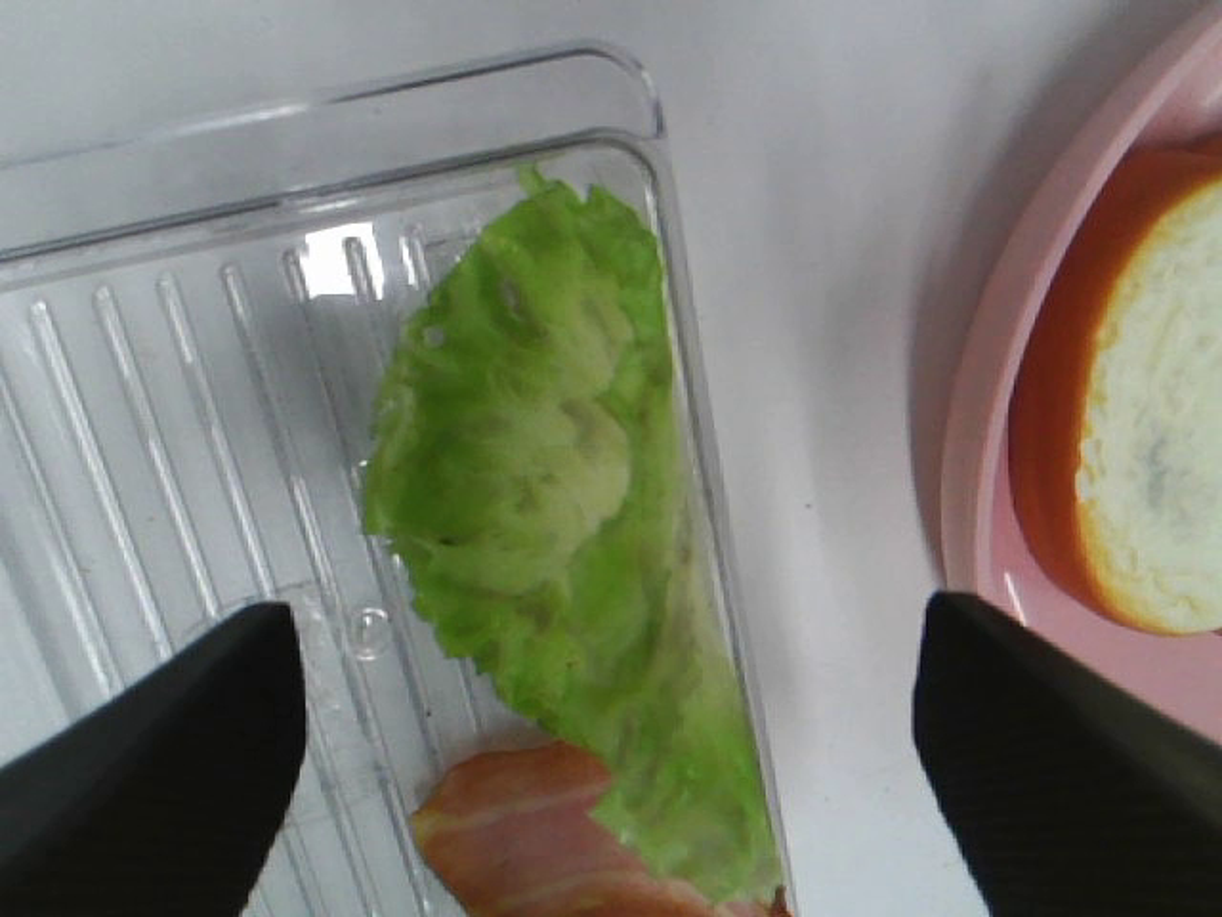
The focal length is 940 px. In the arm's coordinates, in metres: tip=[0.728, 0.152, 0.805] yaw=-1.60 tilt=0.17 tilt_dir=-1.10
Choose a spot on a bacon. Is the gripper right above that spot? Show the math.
Bacon: at (506, 831)
Where the gripper would land: (556, 500)
Error right in the image ≈ -0.009 m
Error up in the image ≈ -0.075 m
Image right, in the arm's axes = (cos(yaw), sin(yaw)) = (cos(-1.60), sin(-1.60)) = (-0.029, -1.000)
Image up, in the arm's axes = (-sin(yaw), cos(yaw)) = (1.000, -0.029)
Move = error right × image right + error up × image up = -0.009 × (-0.029, -1.000) + (-0.075) × (1.000, -0.029) = (-0.075, 0.011) m
Goal = tip + move = (0.728, 0.152) + (-0.075, 0.011) = (0.653, 0.163) m
Length of the move = √((-0.075)² + 0.011²) = 0.076 m
Lined up (within 0.02 m)? 0.076 ≥ 0.02, so no
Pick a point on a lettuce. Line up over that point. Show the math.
Lettuce: at (527, 495)
Where the gripper would land: (556, 500)
Error right in the image ≈ -0.005 m
Error up in the image ≈ 0.001 m
Image right, in the arm's axes = (cos(yaw), sin(yaw)) = (cos(-1.60), sin(-1.60)) = (-0.029, -1.000)
Image up, in the arm's axes = (-sin(yaw), cos(yaw)) = (1.000, -0.029)
Move = error right × image right + error up × image up = -0.005 × (-0.029, -1.000) + 0.001 × (1.000, -0.029) = (0.001, 0.005) m
Goal = tip + move = (0.728, 0.152) + (0.001, 0.005) = (0.729, 0.157) m
Length of the move = √(0.001² + 0.005²) = 0.005 m
Lined up before the move (within 0.02 m)? 0.005 < 0.02, so yes
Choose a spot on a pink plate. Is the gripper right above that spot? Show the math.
Pink plate: at (1169, 104)
Where the gripper would land: (556, 500)
Error right in the image ≈ 0.110 m
Error up in the image ≈ 0.073 m
Image right, in the arm's axes = (cos(yaw), sin(yaw)) = (cos(-1.60), sin(-1.60)) = (-0.029, -1.000)
Image up, in the arm's axes = (-sin(yaw), cos(yaw)) = (1.000, -0.029)
Move = error right × image right + error up × image up = 0.110 × (-0.029, -1.000) + 0.073 × (1.000, -0.029) = (0.070, -0.112) m
Goal = tip + move = (0.728, 0.152) + (0.070, -0.112) = (0.798, 0.040) m
Length of the move = √(0.070² + (-0.112)²) = 0.132 m
Lined up (within 0.02 m)? 0.132 ≥ 0.02, so no
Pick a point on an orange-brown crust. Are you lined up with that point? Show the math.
Orange-brown crust: at (1152, 180)
Where the gripper would land: (556, 500)
Error right in the image ≈ 0.106 m
Error up in the image ≈ 0.059 m
Image right, in the arm's axes = (cos(yaw), sin(yaw)) = (cos(-1.60), sin(-1.60)) = (-0.029, -1.000)
Image up, in the arm's axes = (-sin(yaw), cos(yaw)) = (1.000, -0.029)
Move = error right × image right + error up × image up = 0.106 × (-0.029, -1.000) + 0.059 × (1.000, -0.029) = (0.056, -0.108) m
Goal = tip + move = (0.728, 0.152) + (0.056, -0.108) = (0.784, 0.044) m
Length of the move = √(0.056² + (-0.108)²) = 0.122 m
Lined up (within 0.02 m)? 0.122 ≥ 0.02, so no
